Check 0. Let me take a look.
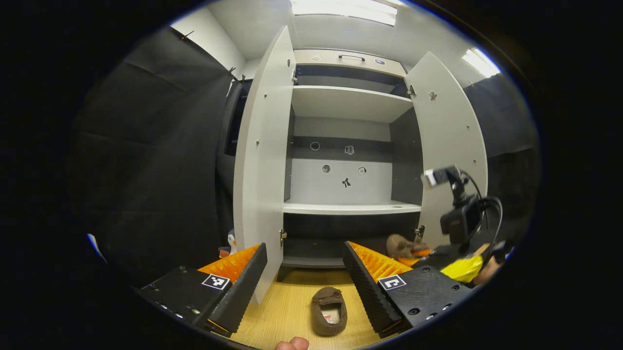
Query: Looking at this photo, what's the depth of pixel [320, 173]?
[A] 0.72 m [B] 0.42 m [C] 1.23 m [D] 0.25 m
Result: A
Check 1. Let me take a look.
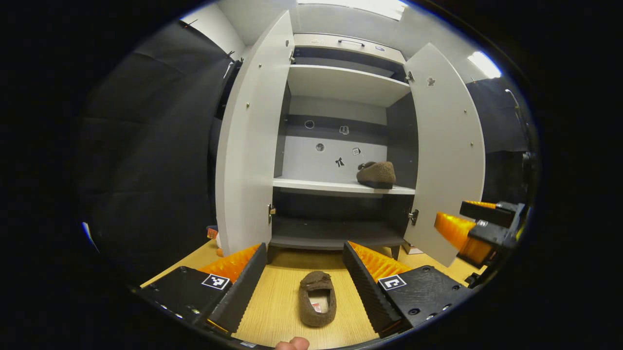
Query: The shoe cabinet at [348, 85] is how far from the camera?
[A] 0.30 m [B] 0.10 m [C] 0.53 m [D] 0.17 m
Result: C
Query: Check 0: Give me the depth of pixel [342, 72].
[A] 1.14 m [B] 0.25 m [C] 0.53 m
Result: C
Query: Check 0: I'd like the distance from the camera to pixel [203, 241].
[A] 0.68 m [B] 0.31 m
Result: A
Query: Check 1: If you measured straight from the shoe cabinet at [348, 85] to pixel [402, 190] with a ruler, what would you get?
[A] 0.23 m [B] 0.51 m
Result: B
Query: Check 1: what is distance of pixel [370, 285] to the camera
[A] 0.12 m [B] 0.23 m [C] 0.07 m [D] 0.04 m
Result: C
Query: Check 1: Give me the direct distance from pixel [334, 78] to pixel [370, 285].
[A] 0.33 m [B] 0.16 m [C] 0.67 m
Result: C
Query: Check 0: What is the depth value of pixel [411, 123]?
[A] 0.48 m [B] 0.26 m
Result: A
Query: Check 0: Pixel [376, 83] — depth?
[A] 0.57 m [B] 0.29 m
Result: A
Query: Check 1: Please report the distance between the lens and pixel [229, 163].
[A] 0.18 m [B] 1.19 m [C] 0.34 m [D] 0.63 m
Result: A
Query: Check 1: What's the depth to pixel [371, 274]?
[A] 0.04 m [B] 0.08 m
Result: B
